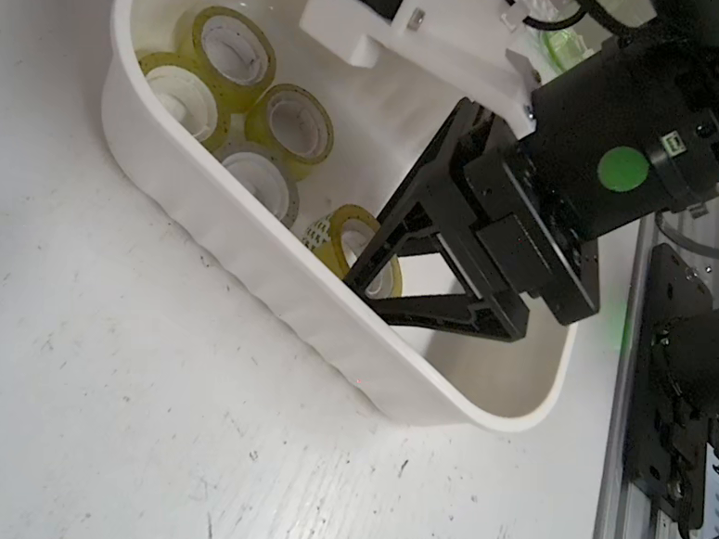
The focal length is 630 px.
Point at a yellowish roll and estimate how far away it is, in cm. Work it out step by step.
Pixel: (285, 121)
Edge pixels: (259, 100), (328, 156)
Span in pixels = sqrt((328 - 259)^2 + (156 - 100)^2) = 89 px
Actual span: about 4.4 cm
Depth = focal length * actual span / span in pixels = 630 * 4.4 / 89 = 31.1 cm
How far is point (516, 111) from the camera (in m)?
0.22
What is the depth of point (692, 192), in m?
0.20
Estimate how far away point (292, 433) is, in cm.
27.5
